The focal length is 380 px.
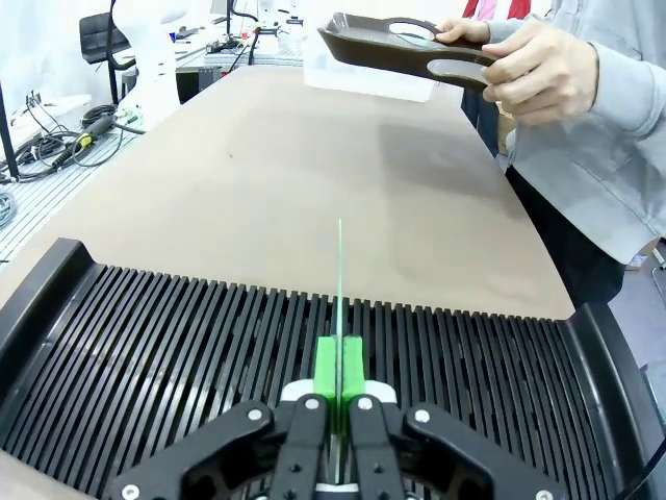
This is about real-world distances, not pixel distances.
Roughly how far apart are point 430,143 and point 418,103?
24.6cm

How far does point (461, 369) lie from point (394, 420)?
0.505 ft

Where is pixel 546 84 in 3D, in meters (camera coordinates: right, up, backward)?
(0.179, 0.146, -0.250)

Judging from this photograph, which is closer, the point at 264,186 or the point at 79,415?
the point at 79,415

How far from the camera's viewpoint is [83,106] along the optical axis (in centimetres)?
102.6

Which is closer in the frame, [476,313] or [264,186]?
[476,313]

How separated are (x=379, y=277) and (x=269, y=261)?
10.0 centimetres

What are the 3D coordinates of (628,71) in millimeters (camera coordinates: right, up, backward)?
(279, 178, -236)

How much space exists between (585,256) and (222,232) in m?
0.475

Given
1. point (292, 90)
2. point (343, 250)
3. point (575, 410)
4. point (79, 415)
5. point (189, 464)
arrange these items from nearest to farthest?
point (189, 464) → point (79, 415) → point (575, 410) → point (343, 250) → point (292, 90)

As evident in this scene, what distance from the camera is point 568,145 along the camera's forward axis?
0.418 m

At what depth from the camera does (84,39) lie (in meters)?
2.129

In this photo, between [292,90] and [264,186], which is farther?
[292,90]

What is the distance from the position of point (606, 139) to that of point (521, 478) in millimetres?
471

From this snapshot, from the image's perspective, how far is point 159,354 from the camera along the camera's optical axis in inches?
8.67

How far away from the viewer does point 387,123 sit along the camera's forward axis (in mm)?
648

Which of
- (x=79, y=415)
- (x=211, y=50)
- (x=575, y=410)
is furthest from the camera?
(x=211, y=50)

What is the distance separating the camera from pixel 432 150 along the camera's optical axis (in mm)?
571

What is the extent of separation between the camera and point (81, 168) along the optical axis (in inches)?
28.78

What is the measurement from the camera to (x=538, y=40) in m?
0.237

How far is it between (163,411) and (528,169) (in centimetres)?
55.0

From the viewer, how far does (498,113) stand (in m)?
2.409

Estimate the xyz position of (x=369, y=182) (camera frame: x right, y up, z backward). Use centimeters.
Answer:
(4.7, 9.8, -46.1)
